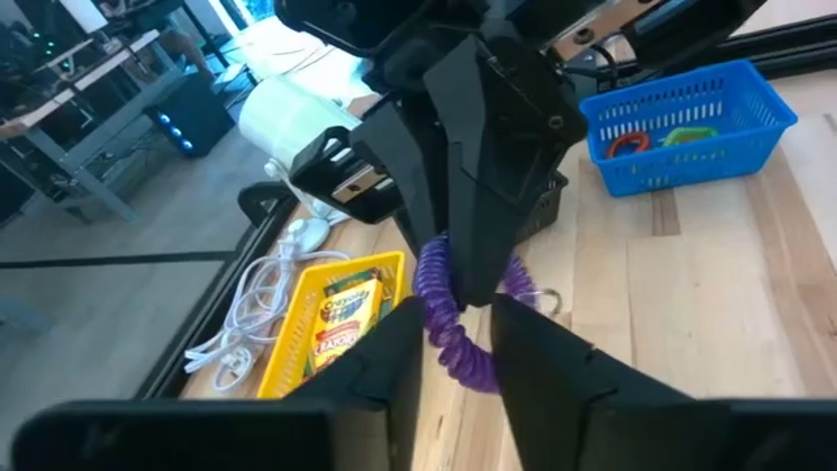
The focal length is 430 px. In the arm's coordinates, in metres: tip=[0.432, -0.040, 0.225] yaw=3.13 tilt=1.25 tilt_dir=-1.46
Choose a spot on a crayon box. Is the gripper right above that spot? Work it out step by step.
Crayon box: at (343, 314)
Spot straight below the gripper: (460, 313)
Offset right in the image ≈ -0.153 m
Offset up in the image ≈ 0.182 m
Image right, in the arm's axes = (cos(yaw), sin(yaw)) = (cos(3.13), sin(3.13)) = (-1.000, 0.012)
Image up, in the arm's axes = (-sin(yaw), cos(yaw)) = (-0.012, -1.000)
Move = offset right · image right + offset up · image up = -0.153 · (-1.000, 0.012) + 0.182 · (-0.012, -1.000) = (0.151, -0.184) m
Goal = tip + move = (0.432, -0.040) + (0.151, -0.184) = (0.583, -0.224) m
Length of the move = √(0.151² + (-0.184)²) = 0.238 m
Lined up (within 0.02 m)? 0.238 ≥ 0.02, so no
